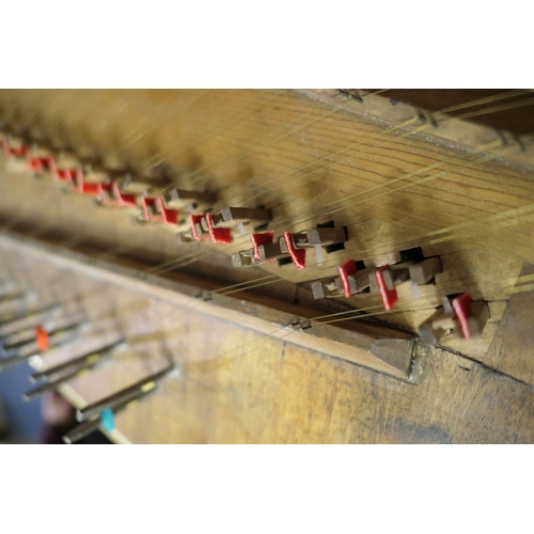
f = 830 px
**Measure how far the metal pin at pixel 123,395 and the tuning pin at pixel 72,364 are from each other. Answer in centimeters. A rough figure will do. Number only.**
2

**the depth at the metal pin at pixel 123,395, in centimeters? A rough figure will do. Number only.**
22

